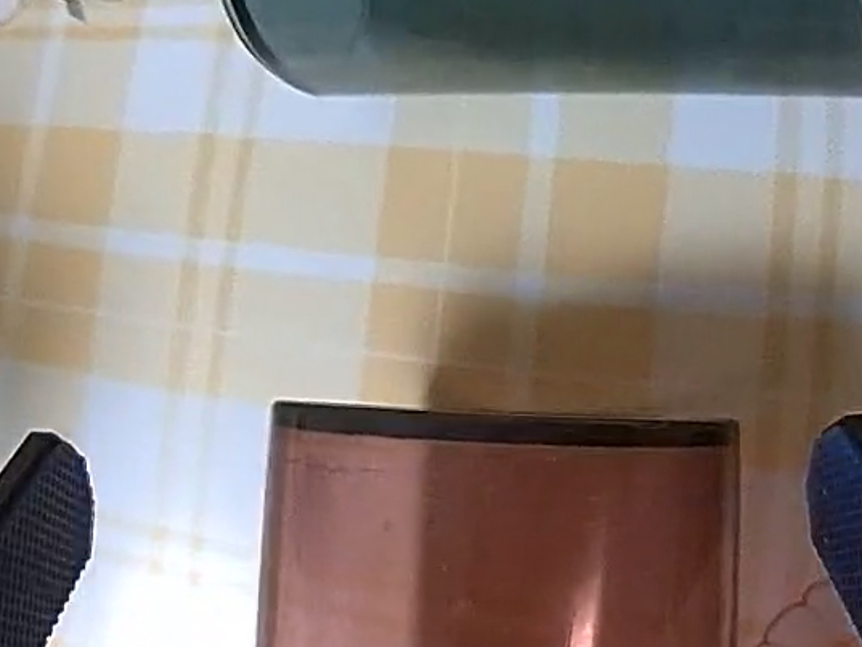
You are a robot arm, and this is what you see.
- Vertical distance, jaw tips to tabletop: 35 mm
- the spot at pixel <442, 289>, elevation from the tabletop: 0 mm
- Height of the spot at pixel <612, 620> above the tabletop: 61 mm
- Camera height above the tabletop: 166 mm
